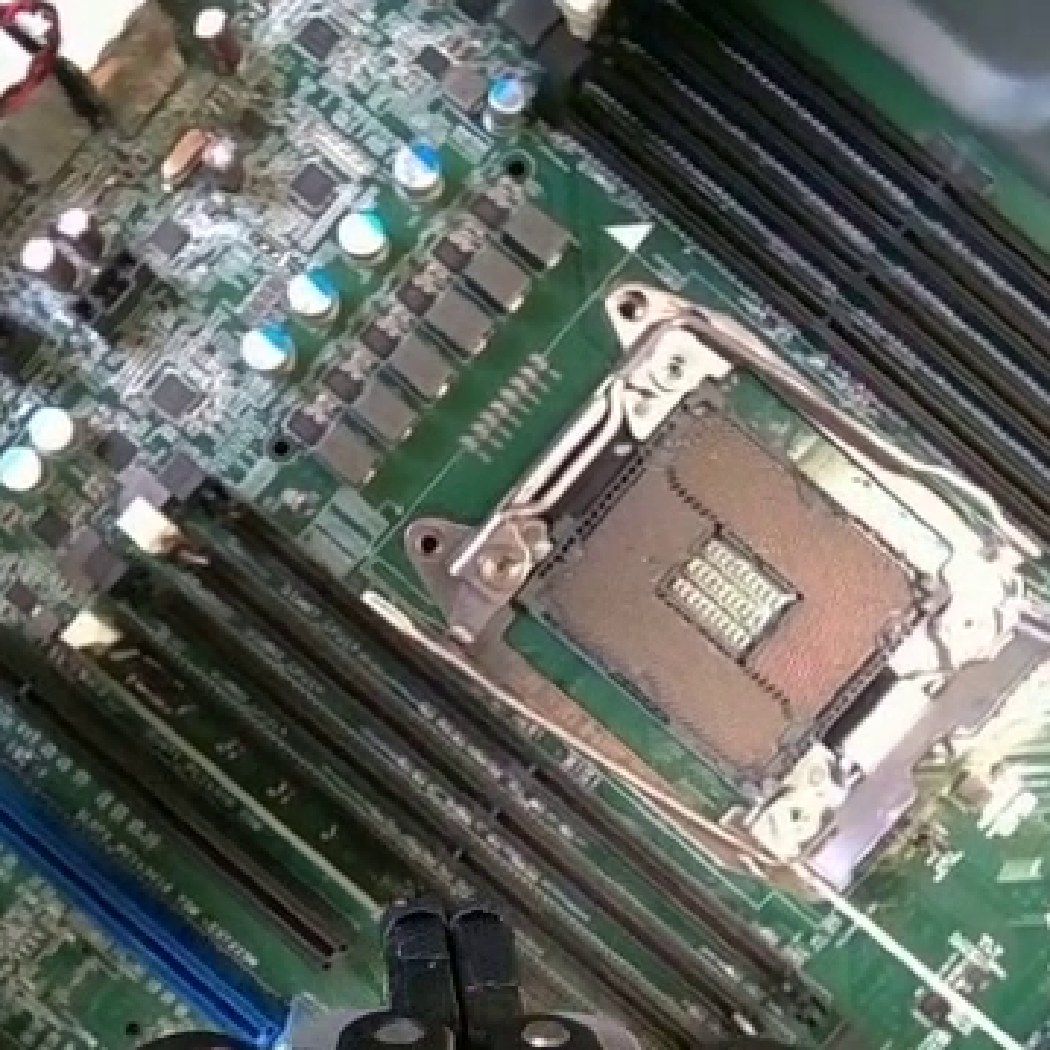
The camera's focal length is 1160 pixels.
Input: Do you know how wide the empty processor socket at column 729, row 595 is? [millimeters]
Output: 57
